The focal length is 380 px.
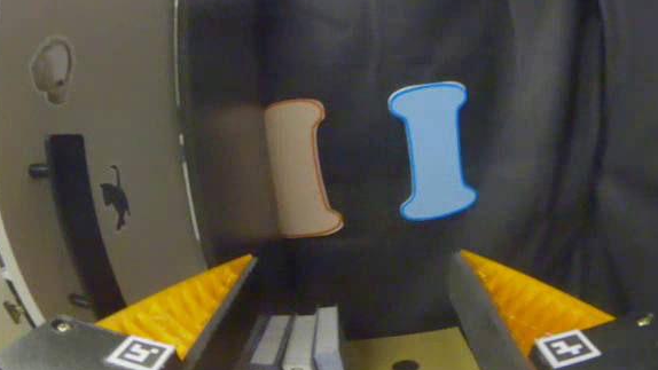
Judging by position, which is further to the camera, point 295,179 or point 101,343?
point 295,179

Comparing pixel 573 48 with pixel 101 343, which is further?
pixel 573 48

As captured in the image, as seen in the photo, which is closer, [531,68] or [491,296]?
[491,296]

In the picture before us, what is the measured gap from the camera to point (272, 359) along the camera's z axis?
1.463 ft

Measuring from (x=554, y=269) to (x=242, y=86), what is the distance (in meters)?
0.85

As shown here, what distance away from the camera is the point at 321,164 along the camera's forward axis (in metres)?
0.73

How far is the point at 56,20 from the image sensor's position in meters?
0.19

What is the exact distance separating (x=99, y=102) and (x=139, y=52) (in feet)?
0.28

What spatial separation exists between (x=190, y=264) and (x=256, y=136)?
1.062 feet

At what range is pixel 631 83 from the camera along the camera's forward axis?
554mm

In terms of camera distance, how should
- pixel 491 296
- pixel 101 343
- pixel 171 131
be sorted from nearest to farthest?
pixel 101 343 < pixel 491 296 < pixel 171 131

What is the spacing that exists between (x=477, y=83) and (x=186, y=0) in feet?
1.90

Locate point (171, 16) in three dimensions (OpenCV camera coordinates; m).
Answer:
(-0.184, -0.204, 0.347)

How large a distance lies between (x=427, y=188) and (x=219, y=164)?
0.45 m

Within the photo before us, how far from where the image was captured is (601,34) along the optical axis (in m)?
0.60

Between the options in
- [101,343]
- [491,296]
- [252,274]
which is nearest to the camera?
[101,343]

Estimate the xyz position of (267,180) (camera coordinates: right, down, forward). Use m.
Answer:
(-0.115, -0.007, 0.690)

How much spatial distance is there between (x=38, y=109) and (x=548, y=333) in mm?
292

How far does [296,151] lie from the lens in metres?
0.72

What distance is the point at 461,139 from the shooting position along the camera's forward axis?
0.71m

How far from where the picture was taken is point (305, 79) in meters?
0.69

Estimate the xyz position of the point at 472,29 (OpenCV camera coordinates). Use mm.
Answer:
(299, -355, 651)

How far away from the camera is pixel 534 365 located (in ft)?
0.24
